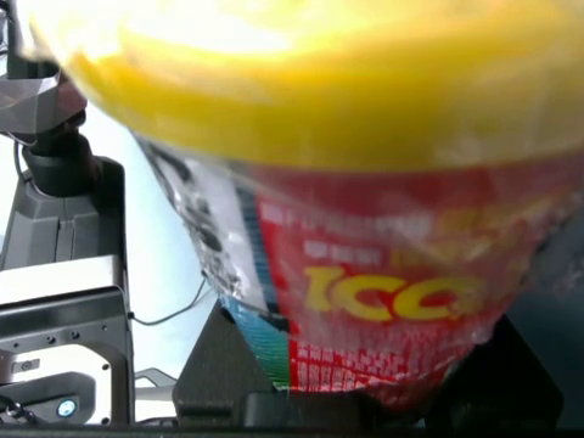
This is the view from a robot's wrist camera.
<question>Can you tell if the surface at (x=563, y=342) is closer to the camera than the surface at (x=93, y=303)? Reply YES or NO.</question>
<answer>YES</answer>
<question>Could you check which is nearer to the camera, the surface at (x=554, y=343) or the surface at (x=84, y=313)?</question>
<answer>Of the surface at (x=554, y=343) and the surface at (x=84, y=313), nearest the camera position is the surface at (x=554, y=343).</answer>
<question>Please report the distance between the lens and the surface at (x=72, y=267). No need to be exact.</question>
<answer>Relative to the camera, the surface at (x=72, y=267) sits at a depth of 21 inches.</answer>
